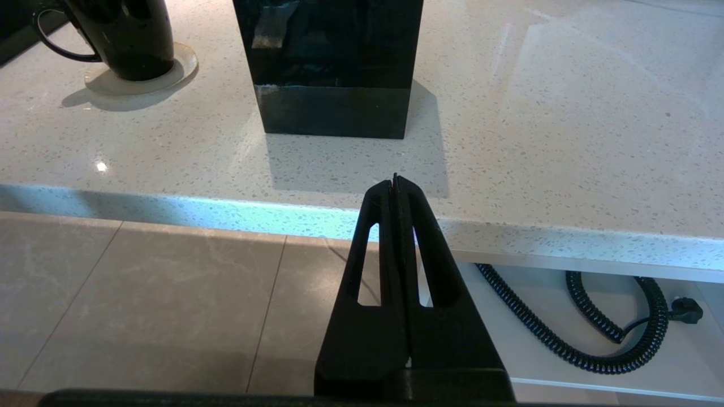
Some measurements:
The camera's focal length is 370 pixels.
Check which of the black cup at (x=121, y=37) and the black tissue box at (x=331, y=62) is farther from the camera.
black cup
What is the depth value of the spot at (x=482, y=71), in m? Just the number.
0.391
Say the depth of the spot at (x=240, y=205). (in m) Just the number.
0.276
